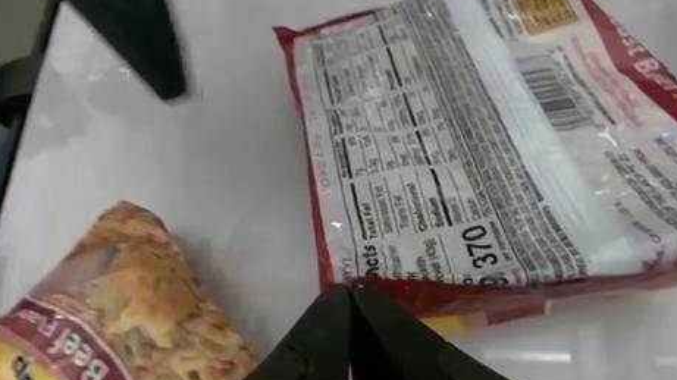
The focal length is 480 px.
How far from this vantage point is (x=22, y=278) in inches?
7.64

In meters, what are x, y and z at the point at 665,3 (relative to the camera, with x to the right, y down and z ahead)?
(0.115, -0.066, 0.182)

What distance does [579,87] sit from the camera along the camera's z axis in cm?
13.1

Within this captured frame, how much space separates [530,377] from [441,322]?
0.156ft

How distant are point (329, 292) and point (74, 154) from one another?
17.6 centimetres

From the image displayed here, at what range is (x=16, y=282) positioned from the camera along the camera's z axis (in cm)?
19.4

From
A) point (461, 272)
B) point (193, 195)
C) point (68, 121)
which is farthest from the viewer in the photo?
point (68, 121)

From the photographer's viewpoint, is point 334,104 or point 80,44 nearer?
point 334,104

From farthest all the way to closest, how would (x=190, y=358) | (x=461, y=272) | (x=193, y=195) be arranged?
(x=193, y=195) > (x=190, y=358) > (x=461, y=272)

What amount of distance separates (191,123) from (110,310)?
95 mm

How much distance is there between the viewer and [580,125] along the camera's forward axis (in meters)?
0.124

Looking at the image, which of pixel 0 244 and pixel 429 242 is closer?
pixel 429 242

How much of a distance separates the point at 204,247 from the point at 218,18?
0.375 ft

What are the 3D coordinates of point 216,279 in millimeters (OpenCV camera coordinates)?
(-47, 34, 177)

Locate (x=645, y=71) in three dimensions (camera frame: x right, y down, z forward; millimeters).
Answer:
(78, -30, 130)

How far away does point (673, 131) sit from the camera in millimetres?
118

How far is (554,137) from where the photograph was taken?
0.123 metres

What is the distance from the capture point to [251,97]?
0.206 m

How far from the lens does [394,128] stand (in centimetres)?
13.8

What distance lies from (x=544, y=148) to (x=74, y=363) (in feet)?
0.484

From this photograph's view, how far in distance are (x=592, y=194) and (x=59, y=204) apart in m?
0.208

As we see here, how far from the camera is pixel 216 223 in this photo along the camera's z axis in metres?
0.186

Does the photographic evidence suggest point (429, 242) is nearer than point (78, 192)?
Yes
